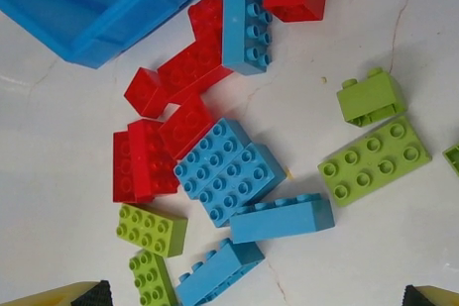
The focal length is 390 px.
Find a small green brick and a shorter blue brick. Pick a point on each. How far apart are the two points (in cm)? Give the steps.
Small green brick: at (158, 233), depth: about 32.1 cm
Shorter blue brick: at (226, 139), depth: about 29.0 cm
Difference in the image plane: about 9.6 cm
Depth difference = 32.1 - 29.0 = 3.1 cm
Total distance = sqrt(difference in the image plane^2 + depth difference^2) = sqrt(9.6^2 + 3.1^2) = 10.1 cm
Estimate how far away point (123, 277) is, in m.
0.371
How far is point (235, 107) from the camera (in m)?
0.310
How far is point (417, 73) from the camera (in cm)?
23.9
